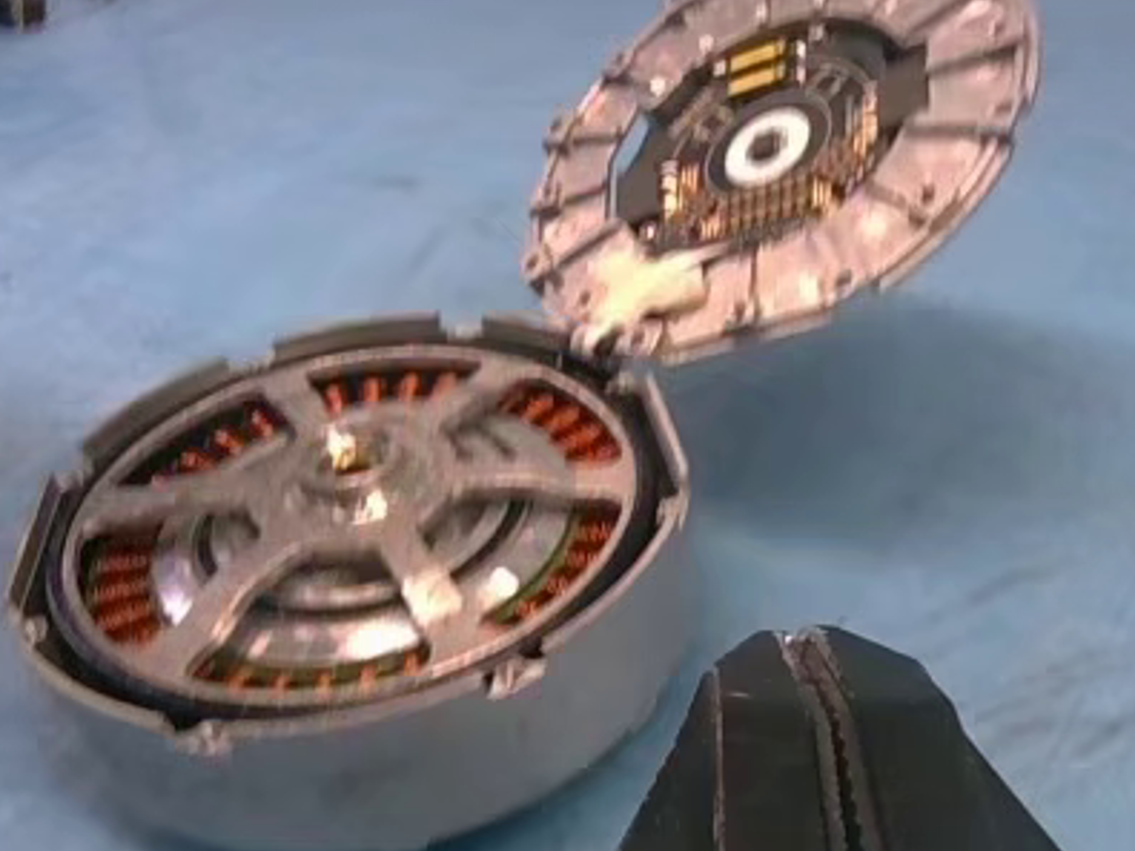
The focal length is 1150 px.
Depth estimate for the spoked rotor at (348,525), please. 16.2 centimetres
What's the motor housing at (419,755)'s width? 8.7 centimetres
Which one is farther, camera-wise: the lid at (781,136) or the motor housing at (419,755)? the lid
